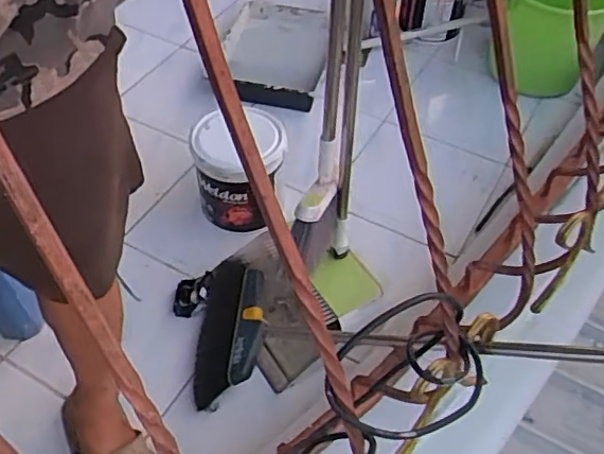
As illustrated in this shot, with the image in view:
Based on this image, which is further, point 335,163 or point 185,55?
point 185,55

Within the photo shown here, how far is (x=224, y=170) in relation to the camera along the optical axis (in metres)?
1.123

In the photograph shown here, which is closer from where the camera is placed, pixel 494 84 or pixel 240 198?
pixel 240 198

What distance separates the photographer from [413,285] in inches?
49.62

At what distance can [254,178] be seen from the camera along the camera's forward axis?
1.241 feet

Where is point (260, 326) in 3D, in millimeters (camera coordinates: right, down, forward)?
(-70, 167, 1042)

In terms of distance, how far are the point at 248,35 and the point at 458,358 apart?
126.7cm

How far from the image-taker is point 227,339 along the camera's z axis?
106.6 centimetres

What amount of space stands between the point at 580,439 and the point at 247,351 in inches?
75.68

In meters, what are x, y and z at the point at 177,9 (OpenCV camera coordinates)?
(-0.344, -0.601, 1.709)

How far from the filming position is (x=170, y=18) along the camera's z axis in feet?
5.589

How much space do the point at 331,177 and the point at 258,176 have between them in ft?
1.847

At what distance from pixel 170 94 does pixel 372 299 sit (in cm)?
89.1

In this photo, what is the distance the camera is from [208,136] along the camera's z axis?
117.0 cm

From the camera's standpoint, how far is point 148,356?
3.676 feet

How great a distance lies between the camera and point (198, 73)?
64.20 inches

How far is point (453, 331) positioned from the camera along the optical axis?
0.592 meters

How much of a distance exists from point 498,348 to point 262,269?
442 mm

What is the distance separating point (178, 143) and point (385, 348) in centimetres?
78.7

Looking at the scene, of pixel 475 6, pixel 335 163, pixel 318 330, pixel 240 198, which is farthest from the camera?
pixel 475 6

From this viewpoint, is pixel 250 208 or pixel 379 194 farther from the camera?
pixel 379 194

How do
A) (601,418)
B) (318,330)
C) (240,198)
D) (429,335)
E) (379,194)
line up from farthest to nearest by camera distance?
1. (601,418)
2. (379,194)
3. (240,198)
4. (429,335)
5. (318,330)

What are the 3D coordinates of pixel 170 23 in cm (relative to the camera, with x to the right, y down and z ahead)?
(-36.1, -55.6, 169.5)
